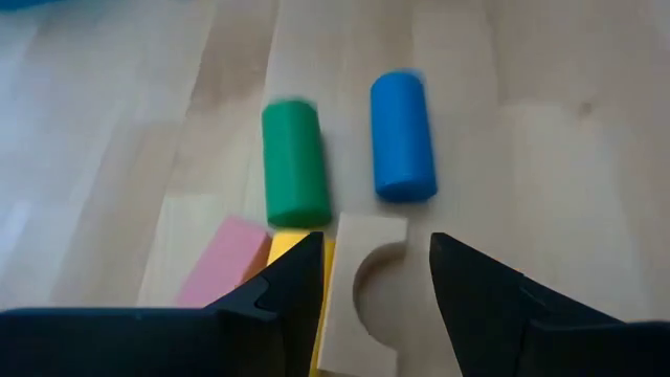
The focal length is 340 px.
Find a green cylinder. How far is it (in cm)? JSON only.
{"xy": [296, 183], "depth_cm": 14.9}
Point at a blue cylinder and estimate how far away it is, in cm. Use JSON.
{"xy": [405, 182], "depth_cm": 14.8}
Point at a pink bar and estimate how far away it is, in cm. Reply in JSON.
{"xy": [233, 258], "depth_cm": 15.3}
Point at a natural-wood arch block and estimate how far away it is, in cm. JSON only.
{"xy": [354, 355], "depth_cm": 11.9}
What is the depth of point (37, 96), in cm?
23.0
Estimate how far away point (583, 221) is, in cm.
15.9
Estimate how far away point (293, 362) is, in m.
0.069
